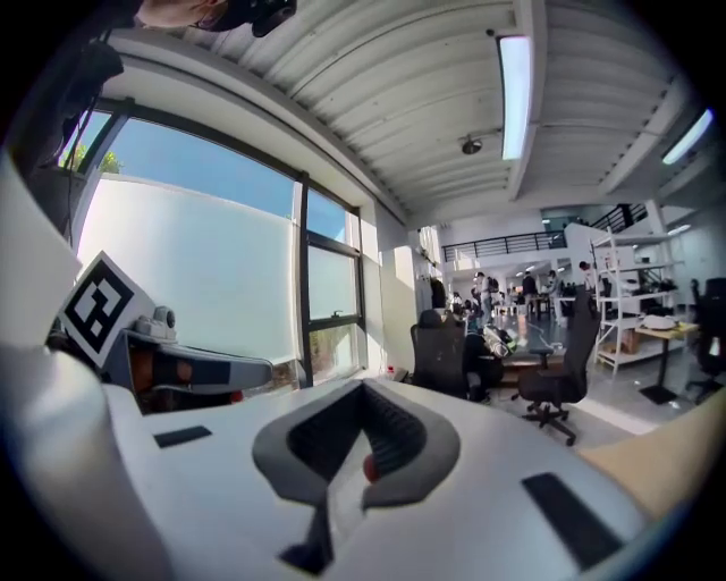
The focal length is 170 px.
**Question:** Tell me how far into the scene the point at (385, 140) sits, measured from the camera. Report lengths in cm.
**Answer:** 139.0 centimeters.

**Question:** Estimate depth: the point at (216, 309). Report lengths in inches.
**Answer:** 35.5 inches.

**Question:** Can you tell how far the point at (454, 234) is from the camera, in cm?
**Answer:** 488.1 centimeters.

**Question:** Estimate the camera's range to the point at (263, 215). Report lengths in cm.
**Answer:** 120.3 centimeters.

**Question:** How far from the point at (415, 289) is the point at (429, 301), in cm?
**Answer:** 57.8 centimeters.

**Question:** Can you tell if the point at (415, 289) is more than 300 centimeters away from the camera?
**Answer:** No.

